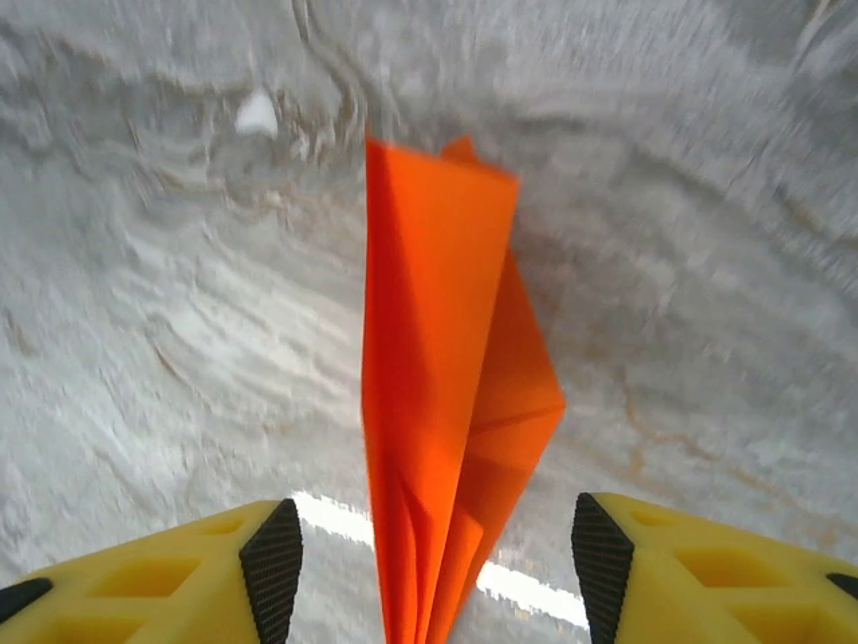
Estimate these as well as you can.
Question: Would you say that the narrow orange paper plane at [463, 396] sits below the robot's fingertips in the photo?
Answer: no

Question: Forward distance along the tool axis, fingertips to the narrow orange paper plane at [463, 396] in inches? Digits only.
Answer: 2.6

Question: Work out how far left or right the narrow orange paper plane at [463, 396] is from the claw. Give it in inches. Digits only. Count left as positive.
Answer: -0.4

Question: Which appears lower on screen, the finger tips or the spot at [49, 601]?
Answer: the spot at [49, 601]

